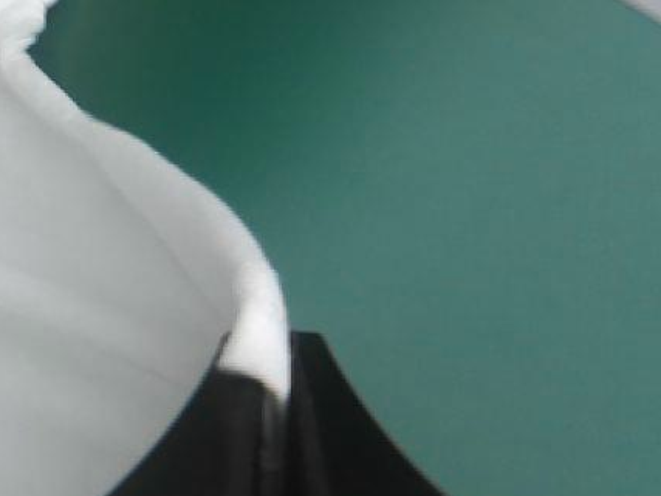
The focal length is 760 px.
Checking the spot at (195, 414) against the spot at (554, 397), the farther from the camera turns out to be the spot at (554, 397).
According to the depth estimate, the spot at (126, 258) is 14.5 inches from the camera.
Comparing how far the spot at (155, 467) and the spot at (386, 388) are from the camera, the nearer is the spot at (155, 467).
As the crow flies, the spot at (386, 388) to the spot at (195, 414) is 12.3 inches.
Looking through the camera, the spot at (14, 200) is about 14.4 inches away.
